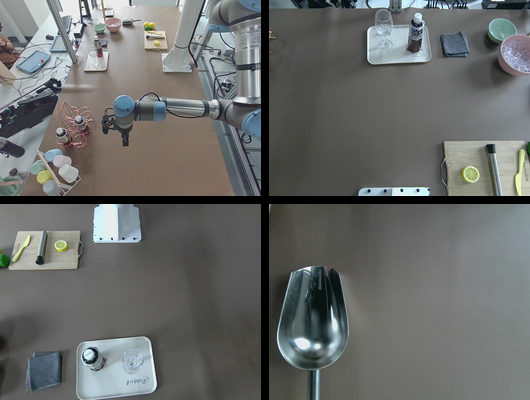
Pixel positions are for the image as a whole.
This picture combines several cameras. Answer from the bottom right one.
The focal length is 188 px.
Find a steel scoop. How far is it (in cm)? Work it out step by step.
Position in the image: (312, 327)
Endpoints: (278, 325), (347, 339)
Apparent size = sqrt((347 - 278)**2 + (339 - 325)**2) = 70 px
Physical size ~ 9.4 cm
Depth = focal length * physical size / apparent size = 188 * 9.4 / 70 = 25.2 cm
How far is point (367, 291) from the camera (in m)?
0.29
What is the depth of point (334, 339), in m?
0.27
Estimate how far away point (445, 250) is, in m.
0.29
